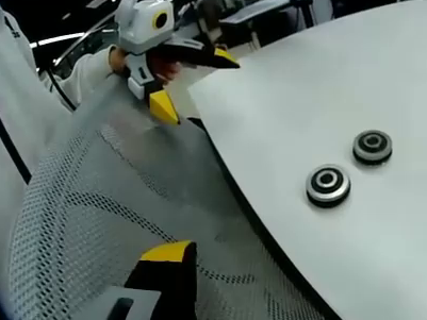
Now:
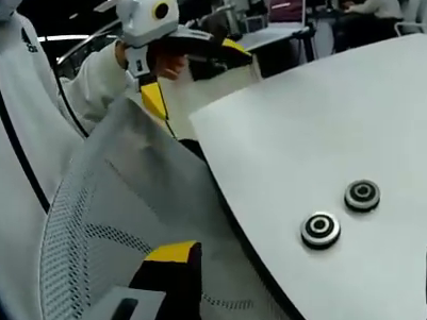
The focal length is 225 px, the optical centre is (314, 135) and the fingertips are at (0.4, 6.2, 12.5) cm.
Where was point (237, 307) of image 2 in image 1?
[239, 282]
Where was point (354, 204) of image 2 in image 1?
[363, 156]
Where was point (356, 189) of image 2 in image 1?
[365, 140]
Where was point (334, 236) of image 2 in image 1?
[343, 191]
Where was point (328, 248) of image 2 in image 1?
[336, 205]
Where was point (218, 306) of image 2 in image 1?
[218, 281]
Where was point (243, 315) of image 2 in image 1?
[245, 292]
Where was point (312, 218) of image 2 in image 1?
[318, 172]
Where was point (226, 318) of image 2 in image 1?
[226, 295]
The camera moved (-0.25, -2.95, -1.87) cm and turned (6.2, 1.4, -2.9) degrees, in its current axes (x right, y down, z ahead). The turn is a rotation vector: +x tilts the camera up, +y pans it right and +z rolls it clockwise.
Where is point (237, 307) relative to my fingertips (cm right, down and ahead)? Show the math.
In image 1: (239, 282)
Lens distortion: too large to triangulate
Depth by eye: about 15.3 cm
Right of the camera: about -7.1 cm
Down from the camera: about 15.9 cm
Offset = (right, down, depth) - fingertips = (-7.1, 15.9, 15.3) - (0.4, 6.2, 12.5) = (-7.5, 9.7, 2.8) cm
If I closed now, would that point be between the fingertips? no
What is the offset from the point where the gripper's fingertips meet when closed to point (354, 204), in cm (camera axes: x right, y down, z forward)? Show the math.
In image 1: (363, 156)
Lens distortion: too large to triangulate
Depth by eye: about 24.4 cm
Right of the camera: about 4.4 cm
Down from the camera: about 7.9 cm
Offset = (right, down, depth) - fingertips = (4.4, 7.9, 24.4) - (0.4, 6.2, 12.5) = (4.0, 1.7, 11.9) cm
If I closed now, would that point be between the fingertips? no
